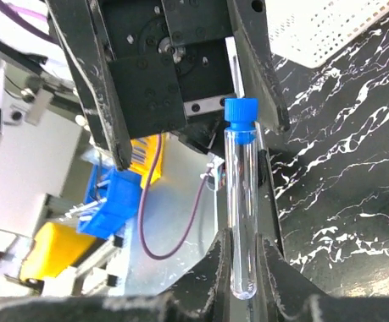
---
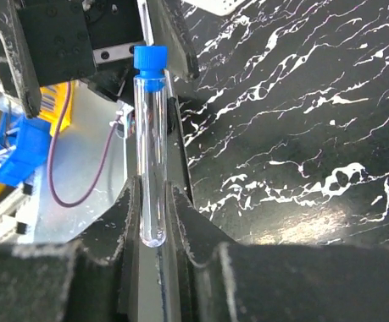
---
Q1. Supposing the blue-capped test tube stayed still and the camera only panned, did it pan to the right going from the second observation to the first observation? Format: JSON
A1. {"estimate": "no"}

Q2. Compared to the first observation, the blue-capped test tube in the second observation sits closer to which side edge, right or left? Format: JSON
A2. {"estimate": "left"}

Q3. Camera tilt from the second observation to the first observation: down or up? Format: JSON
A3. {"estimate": "up"}

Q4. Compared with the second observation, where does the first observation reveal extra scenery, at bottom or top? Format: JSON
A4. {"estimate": "top"}

